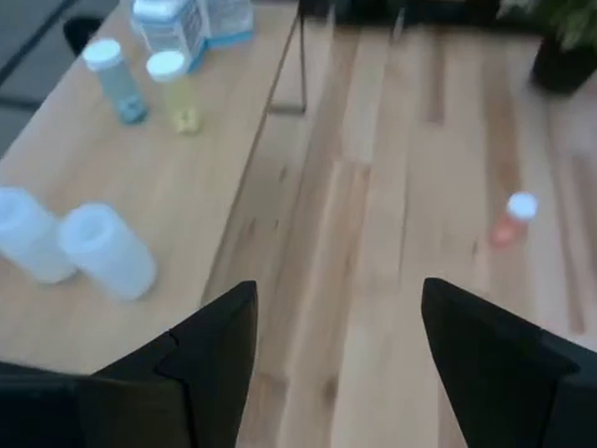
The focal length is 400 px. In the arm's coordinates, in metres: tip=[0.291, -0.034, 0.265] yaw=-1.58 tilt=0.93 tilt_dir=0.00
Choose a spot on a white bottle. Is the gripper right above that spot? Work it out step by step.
White bottle: at (13, 222)
Where the gripper would land: (320, 429)
Error right in the image ≈ -0.165 m
Error up in the image ≈ 0.074 m
Image right, in the arm's axes = (cos(yaw), sin(yaw)) = (cos(-1.58), sin(-1.58)) = (-0.009, -1.000)
Image up, in the arm's axes = (-sin(yaw), cos(yaw)) = (1.000, -0.009)
Move = error right · image right + error up · image up = -0.165 · (-0.009, -1.000) + 0.074 · (1.000, -0.009) = (0.075, 0.164) m
Target = tip + move = (0.291, -0.034) + (0.075, 0.164) = (0.366, 0.130) m
Length of the move = √(0.075² + 0.164²) = 0.180 m
Lined up (within 0.02 m)? 0.180 ≥ 0.02, so no
